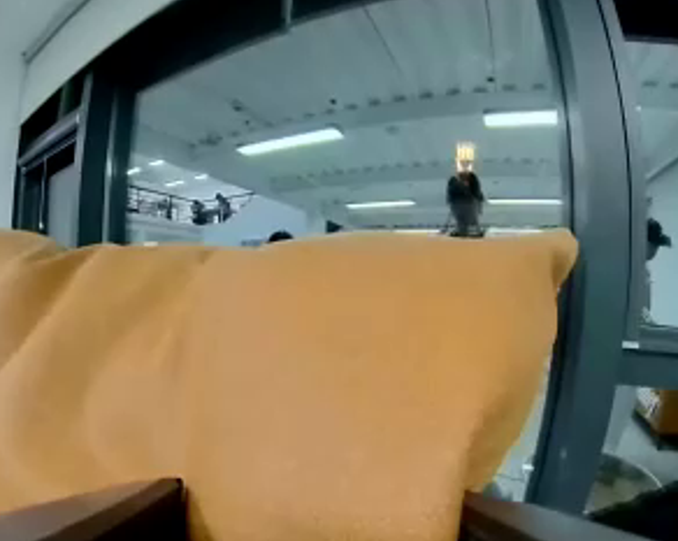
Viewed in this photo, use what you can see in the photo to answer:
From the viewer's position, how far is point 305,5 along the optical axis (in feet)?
3.763

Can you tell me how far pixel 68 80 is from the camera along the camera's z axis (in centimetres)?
128.1

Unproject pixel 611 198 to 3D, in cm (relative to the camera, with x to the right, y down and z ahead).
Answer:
(47.3, -13.7, 54.7)

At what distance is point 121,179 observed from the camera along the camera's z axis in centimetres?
139.2

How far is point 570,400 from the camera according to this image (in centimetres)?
56.0

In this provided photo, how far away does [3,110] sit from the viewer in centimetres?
152.9

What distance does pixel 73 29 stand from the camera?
133.5 centimetres

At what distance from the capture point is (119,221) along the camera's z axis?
138.3 cm

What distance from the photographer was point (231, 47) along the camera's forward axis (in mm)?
1270

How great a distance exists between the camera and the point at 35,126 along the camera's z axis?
1.692 meters
